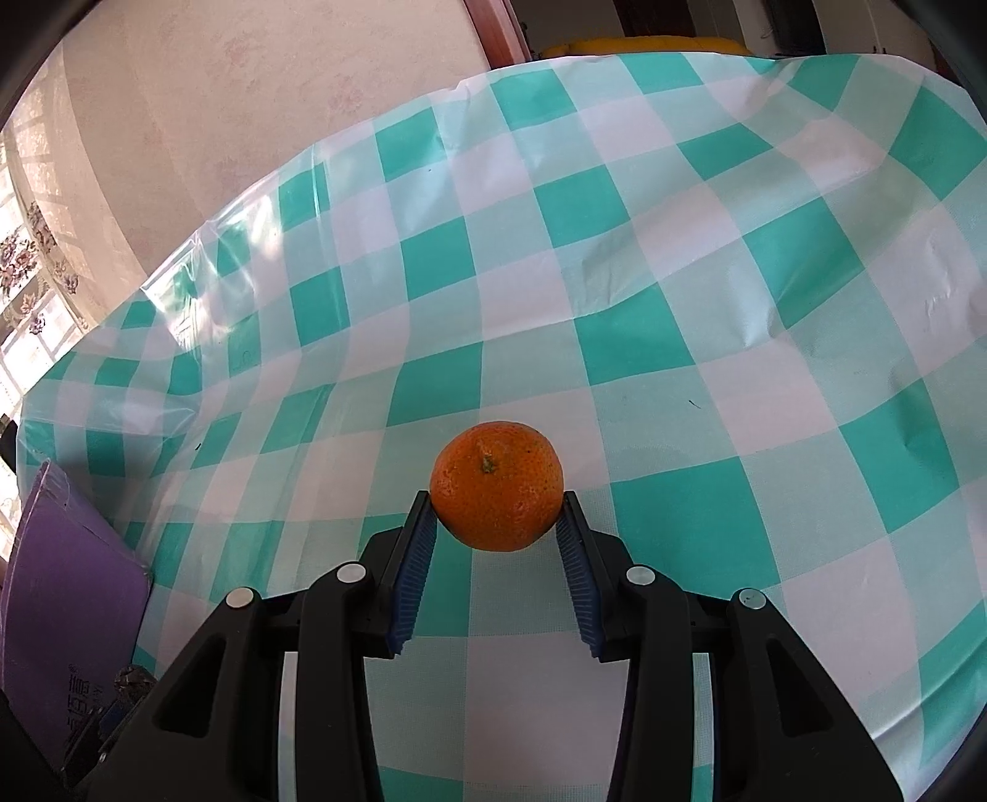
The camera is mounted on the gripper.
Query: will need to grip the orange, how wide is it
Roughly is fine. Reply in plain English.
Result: The orange is approximately 4 cm in width.
